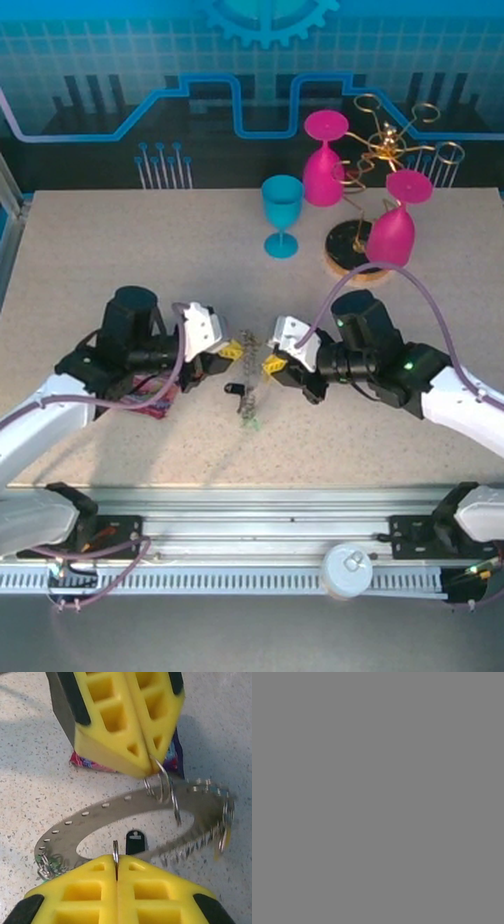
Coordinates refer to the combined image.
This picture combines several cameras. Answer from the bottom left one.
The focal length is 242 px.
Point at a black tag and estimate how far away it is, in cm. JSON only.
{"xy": [136, 841], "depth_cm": 28.5}
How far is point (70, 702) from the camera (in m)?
0.089
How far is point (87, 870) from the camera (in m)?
0.078
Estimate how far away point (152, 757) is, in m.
0.104
